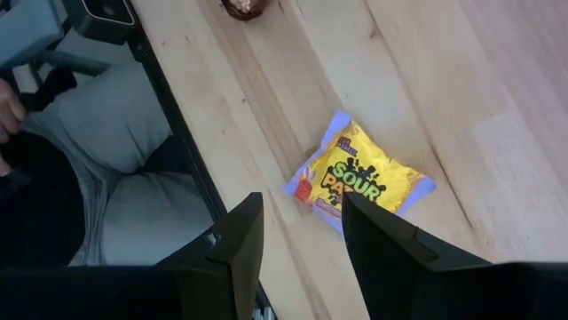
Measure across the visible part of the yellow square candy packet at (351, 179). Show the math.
Physical span ≈ 7.1 cm
Edges: (315, 152), (398, 214)
Apparent span = √((398 − 315)² + (214 − 152)²) = 104 px
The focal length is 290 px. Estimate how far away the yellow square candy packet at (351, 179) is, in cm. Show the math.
Depth = focal length × physical span ÷ apparent span = 290 × 7.1 ÷ 104 = 19.8 cm
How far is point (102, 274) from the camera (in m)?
0.034
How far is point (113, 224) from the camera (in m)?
0.468
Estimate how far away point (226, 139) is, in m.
0.258
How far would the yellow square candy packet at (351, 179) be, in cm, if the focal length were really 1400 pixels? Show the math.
Depth = focal length × physical span ÷ apparent span = 1400 × 7.1 ÷ 104 = 95.6 cm
